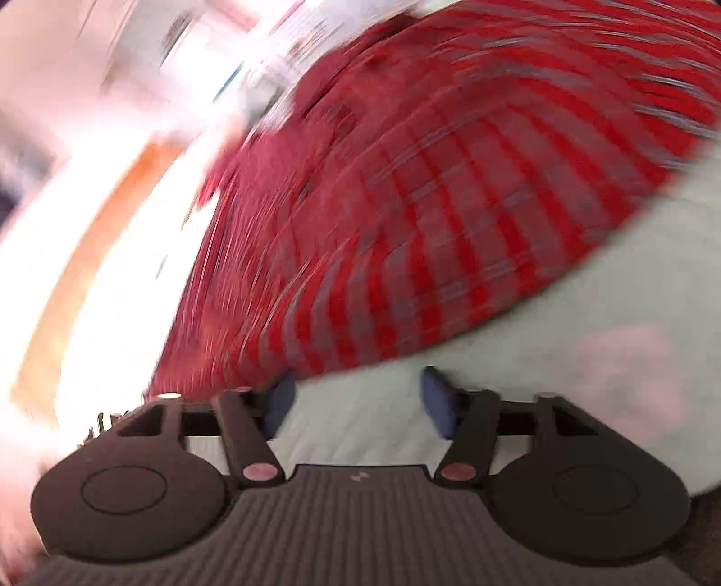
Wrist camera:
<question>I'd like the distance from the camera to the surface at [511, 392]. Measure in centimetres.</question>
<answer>It's about 12.3 centimetres away.</answer>
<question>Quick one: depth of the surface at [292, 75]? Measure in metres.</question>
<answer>About 2.008 metres from the camera.</answer>
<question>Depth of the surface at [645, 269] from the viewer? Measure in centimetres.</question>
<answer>The camera is 9.8 centimetres from the surface at [645, 269].</answer>
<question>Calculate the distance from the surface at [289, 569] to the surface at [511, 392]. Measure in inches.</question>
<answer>It's about 4.4 inches.</answer>
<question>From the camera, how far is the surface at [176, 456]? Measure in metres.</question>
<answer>Looks like 0.056 metres.</answer>
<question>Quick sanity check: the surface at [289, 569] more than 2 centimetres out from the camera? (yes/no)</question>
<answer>Yes.</answer>
